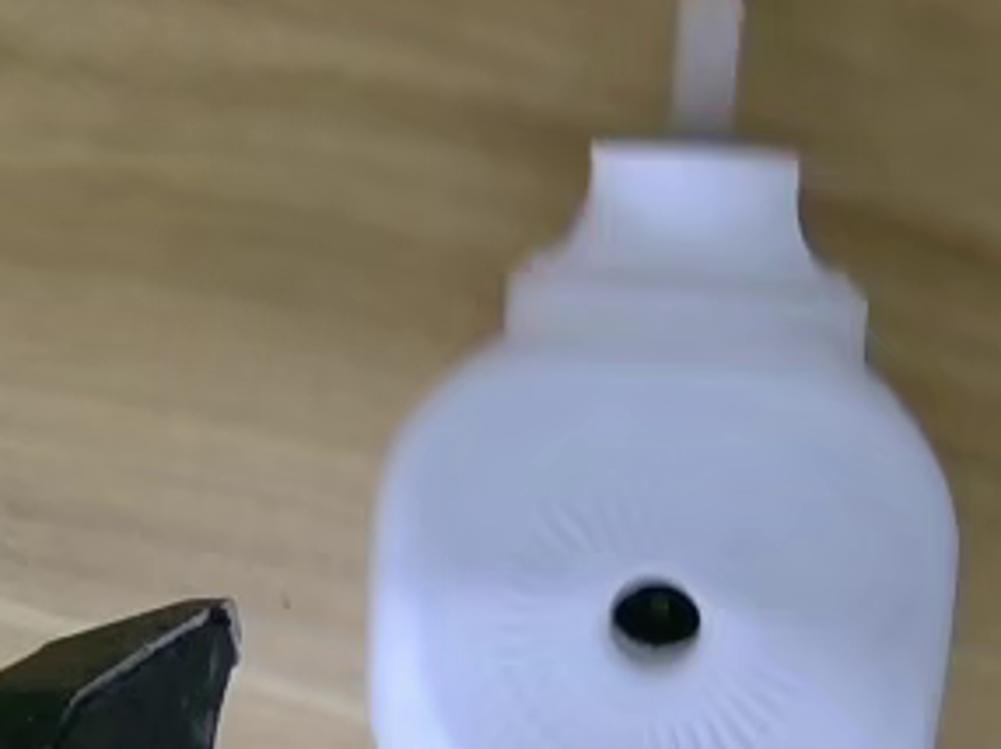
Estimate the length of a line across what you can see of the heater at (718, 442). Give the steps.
True size ≈ 4.8 cm
Opposite edges: (410, 415), (940, 463)
Apparent size = √((940 - 410)² + (463 - 415)²) = 532 px
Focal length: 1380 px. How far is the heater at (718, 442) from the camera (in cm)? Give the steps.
Distance = focal length · true size / apparent size = 1380 · 4.8 / 532 = 12.5 cm
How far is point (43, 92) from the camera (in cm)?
16.0
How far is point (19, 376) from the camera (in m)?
0.169
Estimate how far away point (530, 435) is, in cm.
12.0
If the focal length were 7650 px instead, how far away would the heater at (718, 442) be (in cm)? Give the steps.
Distance = focal length · true size / apparent size = 7650 · 4.8 / 532 = 69.0 cm
